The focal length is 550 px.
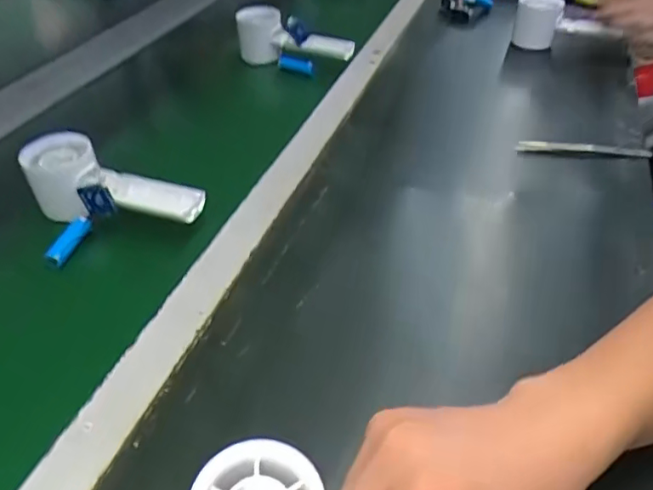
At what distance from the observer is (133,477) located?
0.297 meters

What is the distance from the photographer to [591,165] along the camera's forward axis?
1.757 feet

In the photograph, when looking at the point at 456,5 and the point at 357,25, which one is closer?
the point at 456,5

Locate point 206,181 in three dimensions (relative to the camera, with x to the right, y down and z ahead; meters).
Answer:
(-0.350, -0.184, 1.600)

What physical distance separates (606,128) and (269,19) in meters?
0.563

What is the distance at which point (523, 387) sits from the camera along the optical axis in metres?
0.264

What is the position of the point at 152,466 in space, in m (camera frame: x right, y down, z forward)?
(-0.096, 0.122, 0.303)

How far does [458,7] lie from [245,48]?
1.094 feet

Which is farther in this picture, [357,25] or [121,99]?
[121,99]

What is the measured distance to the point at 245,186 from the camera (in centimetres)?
158.8

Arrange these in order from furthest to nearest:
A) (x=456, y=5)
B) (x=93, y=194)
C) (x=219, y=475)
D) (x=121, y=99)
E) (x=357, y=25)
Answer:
(x=121, y=99)
(x=357, y=25)
(x=456, y=5)
(x=93, y=194)
(x=219, y=475)

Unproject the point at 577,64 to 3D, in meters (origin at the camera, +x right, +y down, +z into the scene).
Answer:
(0.340, -0.244, 0.744)

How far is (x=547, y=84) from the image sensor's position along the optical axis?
0.797 meters

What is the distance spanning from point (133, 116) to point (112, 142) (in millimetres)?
163

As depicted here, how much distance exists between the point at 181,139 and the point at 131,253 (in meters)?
1.125

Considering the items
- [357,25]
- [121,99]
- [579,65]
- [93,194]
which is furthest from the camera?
[121,99]

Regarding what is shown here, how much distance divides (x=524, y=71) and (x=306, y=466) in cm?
69.1

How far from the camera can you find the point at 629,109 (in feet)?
2.666

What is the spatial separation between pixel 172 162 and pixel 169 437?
1422 mm

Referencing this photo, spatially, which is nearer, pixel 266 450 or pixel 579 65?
pixel 266 450

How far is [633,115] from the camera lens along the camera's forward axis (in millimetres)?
815

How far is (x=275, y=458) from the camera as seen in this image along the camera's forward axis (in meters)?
0.249

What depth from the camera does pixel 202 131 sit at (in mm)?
1572
